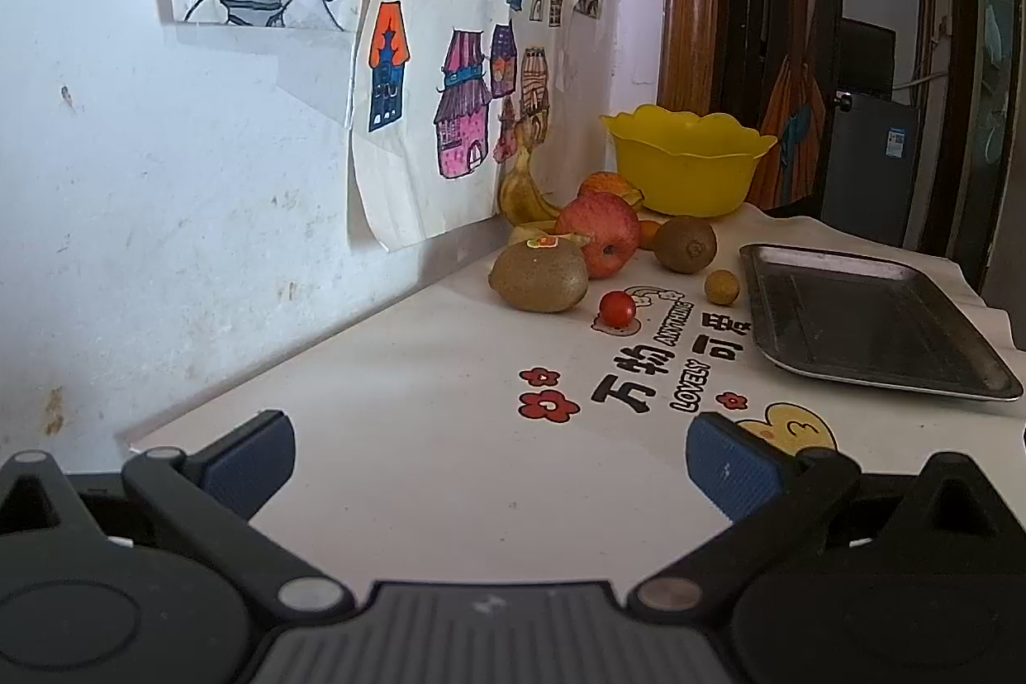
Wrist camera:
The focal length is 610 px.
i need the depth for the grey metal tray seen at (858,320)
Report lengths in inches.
17.1 in.

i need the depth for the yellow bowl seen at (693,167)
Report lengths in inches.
25.5 in.

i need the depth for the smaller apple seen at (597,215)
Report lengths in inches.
18.3 in.

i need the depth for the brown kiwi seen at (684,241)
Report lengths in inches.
19.6 in.

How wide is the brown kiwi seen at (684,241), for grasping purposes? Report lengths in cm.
5.5 cm.

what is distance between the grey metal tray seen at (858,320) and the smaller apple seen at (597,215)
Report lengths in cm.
23.6 cm.

